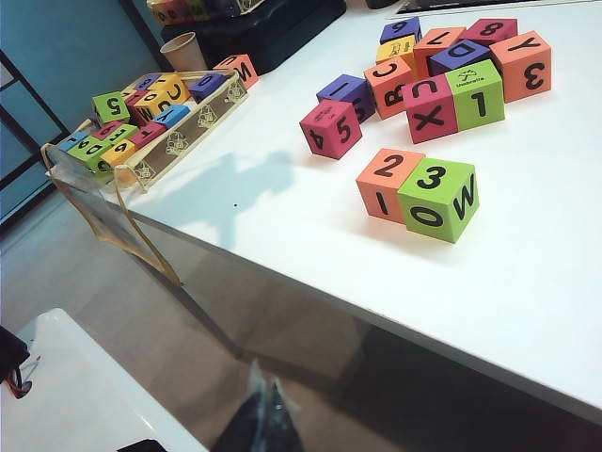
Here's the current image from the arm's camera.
The lateral offset of the orange block located at (391, 167) from the gripper fingertips is 0.08 meters to the right.
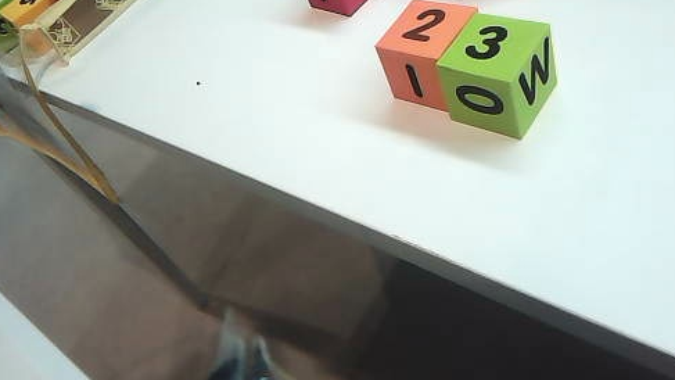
The lateral offset of the orange block located at (427, 27) from the gripper fingertips is 0.08 meters to the right.
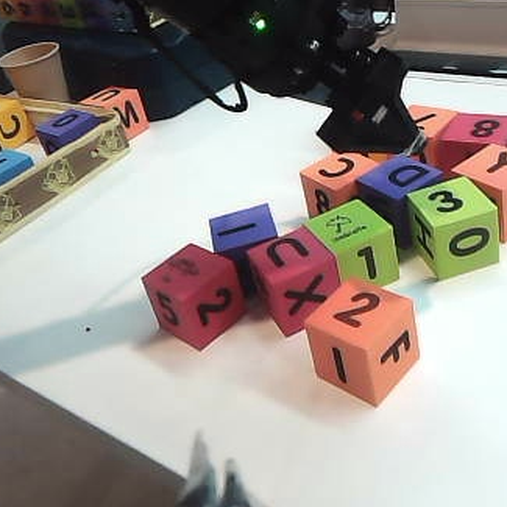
The lateral offset of the lime green block located at (453, 219) from the gripper fingertips is 0.12 meters to the right.
